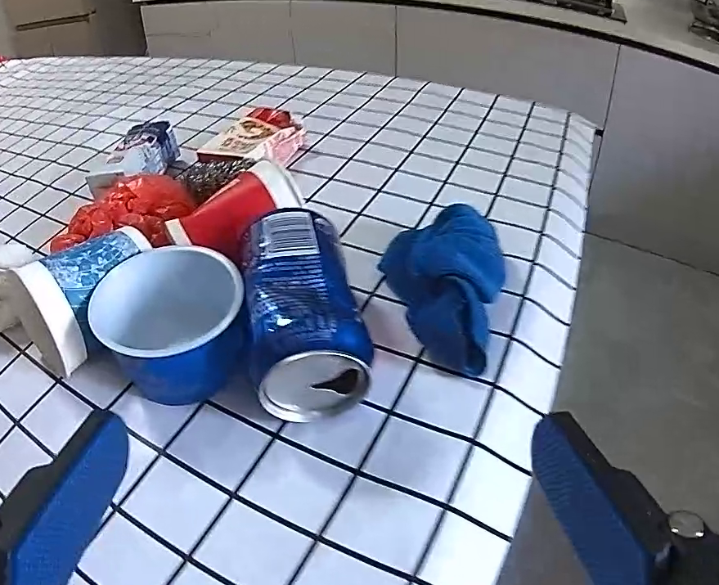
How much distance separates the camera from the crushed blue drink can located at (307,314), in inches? About 9in.
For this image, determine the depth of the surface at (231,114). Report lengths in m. Depth: 0.55m.
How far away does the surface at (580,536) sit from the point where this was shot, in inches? About 3in.
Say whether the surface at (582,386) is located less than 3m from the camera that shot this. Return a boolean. true
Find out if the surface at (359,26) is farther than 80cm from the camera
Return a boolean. true
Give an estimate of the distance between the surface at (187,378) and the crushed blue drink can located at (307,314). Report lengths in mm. The distance is about 71mm.
